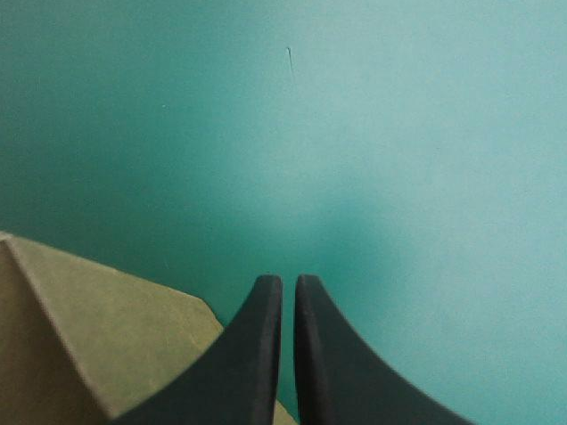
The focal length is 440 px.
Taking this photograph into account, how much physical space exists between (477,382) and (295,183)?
0.159 m

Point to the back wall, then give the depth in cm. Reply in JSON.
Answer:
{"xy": [355, 132], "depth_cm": 27.3}

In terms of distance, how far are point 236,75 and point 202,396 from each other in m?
0.245

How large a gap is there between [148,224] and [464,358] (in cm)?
21.2

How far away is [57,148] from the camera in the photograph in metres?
0.300

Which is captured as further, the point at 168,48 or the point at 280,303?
the point at 168,48

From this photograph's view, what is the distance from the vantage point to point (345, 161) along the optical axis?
0.898 feet

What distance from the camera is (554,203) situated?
0.258 meters

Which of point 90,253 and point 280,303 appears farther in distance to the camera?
point 90,253

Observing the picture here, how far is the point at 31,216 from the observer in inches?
11.93

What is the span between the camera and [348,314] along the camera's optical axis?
27.5 cm

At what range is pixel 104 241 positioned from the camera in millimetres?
297

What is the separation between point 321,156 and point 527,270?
0.451 ft

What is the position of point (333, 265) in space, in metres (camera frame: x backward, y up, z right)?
(-0.276, -0.033, 0.031)

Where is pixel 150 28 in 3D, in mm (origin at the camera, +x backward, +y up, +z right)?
(-290, 123, -89)

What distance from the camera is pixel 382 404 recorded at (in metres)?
0.067

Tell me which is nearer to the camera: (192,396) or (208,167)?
(192,396)

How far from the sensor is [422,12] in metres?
0.265
